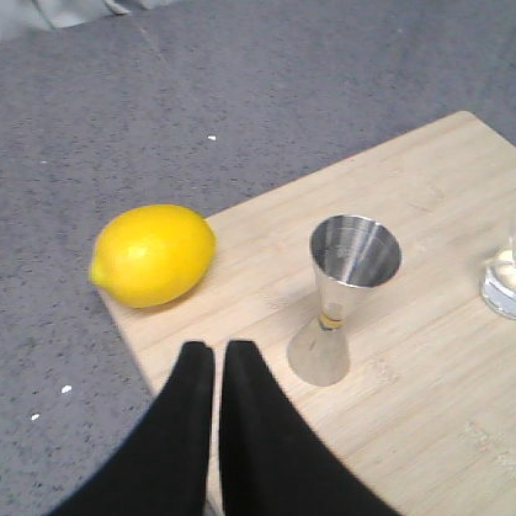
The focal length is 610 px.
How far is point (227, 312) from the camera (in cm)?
41.7
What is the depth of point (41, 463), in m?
0.365
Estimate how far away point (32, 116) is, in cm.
57.0
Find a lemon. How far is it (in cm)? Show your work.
Position in the image: (154, 249)
Opposite edges: (118, 301), (184, 207)
Size in the image = √((184 − 118)² + (301 − 207)²) = 115 px
Real size ≈ 7.5 cm
Distance from the camera = focal length × real size ÷ size in the image = 610 × 7.5 ÷ 115 = 39.8 cm
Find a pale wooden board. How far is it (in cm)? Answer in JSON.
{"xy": [469, 414], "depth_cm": 37.5}
